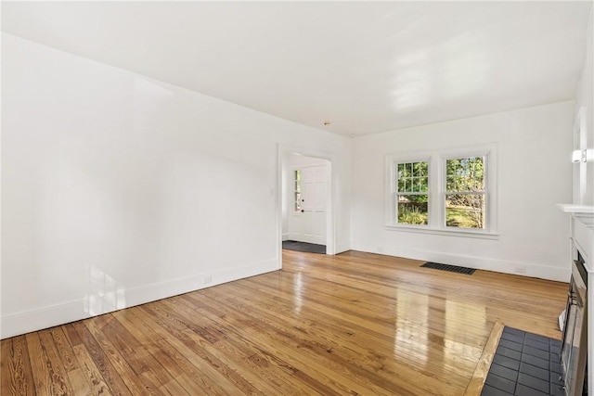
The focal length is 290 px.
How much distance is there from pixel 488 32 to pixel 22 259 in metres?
4.49

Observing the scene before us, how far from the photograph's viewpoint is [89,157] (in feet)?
9.61

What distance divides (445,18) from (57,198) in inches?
147

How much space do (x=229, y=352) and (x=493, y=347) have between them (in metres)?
2.17

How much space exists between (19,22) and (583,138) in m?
5.07

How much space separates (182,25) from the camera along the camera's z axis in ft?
7.67

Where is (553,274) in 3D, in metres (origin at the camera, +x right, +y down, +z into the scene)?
(3.76, 1.13, 4.20)

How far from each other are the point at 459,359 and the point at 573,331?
29.3 inches

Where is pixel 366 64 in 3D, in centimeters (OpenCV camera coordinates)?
(72, -139, 298)

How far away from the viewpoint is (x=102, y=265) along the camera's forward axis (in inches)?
118

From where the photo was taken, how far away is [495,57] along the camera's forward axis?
111 inches

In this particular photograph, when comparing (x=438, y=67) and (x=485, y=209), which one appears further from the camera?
(x=485, y=209)

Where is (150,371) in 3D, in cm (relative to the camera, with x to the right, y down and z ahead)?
(-104, 124, 204)

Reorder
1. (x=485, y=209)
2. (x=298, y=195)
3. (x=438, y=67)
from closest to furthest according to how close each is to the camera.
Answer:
(x=438, y=67), (x=485, y=209), (x=298, y=195)

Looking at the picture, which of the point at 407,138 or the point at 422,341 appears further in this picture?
the point at 407,138

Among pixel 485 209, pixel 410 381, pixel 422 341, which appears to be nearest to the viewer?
pixel 410 381

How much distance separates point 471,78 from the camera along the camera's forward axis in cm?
332

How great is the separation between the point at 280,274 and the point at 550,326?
3240 millimetres

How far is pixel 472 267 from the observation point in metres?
4.92

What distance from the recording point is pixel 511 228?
4562 mm

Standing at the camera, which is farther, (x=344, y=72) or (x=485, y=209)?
(x=485, y=209)

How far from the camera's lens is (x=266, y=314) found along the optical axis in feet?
9.87

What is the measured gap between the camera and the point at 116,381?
6.36 feet
